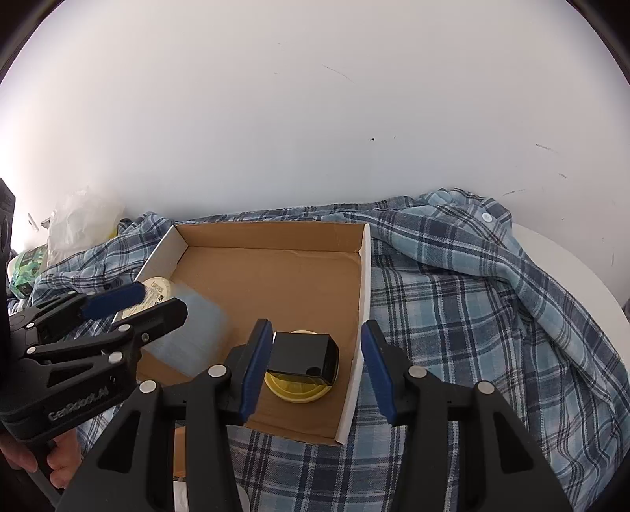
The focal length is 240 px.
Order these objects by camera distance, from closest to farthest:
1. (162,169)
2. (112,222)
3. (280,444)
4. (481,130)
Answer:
(280,444) < (481,130) < (162,169) < (112,222)

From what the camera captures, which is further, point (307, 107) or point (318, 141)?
point (318, 141)

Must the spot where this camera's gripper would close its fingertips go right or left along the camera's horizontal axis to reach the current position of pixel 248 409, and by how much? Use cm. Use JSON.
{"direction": "left", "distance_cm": 2.3}

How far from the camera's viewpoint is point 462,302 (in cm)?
19.2

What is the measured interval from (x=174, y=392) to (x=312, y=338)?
100 millimetres

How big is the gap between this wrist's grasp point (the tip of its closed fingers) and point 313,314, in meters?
0.081

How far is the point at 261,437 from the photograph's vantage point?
5.63 inches

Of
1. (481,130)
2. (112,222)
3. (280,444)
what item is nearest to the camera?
(280,444)

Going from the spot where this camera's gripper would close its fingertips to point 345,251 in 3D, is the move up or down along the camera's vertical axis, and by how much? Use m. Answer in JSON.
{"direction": "up", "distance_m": 0.049}

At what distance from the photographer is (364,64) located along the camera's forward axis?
0.181 m

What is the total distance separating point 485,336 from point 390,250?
0.126 metres

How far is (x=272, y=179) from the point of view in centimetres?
30.1

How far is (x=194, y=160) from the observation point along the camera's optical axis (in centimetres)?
28.4

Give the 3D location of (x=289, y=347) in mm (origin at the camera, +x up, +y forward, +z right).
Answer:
(-56, 153, -16)

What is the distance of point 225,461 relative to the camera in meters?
0.041

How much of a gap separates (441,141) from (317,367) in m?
0.270

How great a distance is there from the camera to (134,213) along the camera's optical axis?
36.3 cm

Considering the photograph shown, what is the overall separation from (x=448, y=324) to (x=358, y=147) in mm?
212

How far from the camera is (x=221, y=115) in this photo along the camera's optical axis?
0.236 meters

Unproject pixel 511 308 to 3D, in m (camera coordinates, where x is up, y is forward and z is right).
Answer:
(-0.040, 0.160, 0.176)

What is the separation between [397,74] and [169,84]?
10.51 inches

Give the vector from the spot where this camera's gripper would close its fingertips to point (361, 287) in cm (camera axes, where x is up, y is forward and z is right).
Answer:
(1.7, 6.5, 3.7)

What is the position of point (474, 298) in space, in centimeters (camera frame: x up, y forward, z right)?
(-3.4, 19.1, 15.1)

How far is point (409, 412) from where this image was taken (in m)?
0.061

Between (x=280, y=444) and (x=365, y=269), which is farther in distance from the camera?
(x=365, y=269)

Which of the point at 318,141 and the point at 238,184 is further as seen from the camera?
the point at 238,184

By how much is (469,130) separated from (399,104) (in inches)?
3.62
